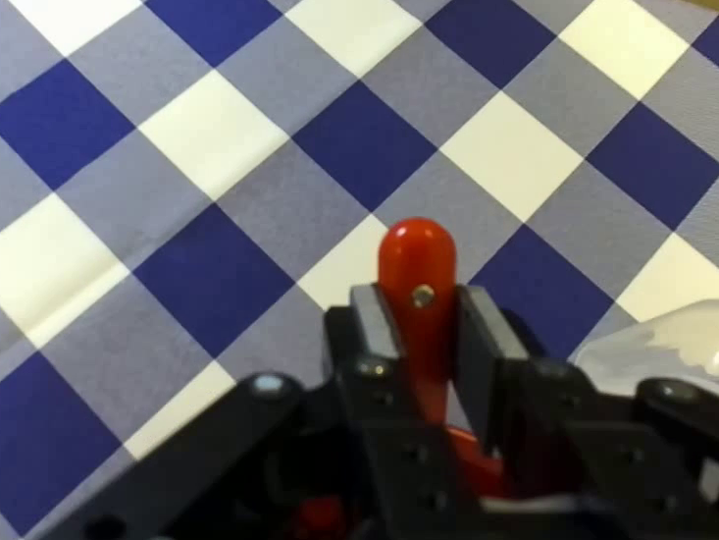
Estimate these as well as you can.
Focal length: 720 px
camera range to the spot at (42, 494): 9 inches
extra camera distance the spot at (381, 100) compared to the spot at (52, 286): 2 inches
dist the spoon at (417, 261) to the spot at (177, 1): 8 inches
estimated depth of the spoon at (417, 261): 6 inches
the spot at (375, 236) camera distance: 11 inches
greater camera distance (the spot at (701, 457), the spot at (177, 1)): the spot at (177, 1)
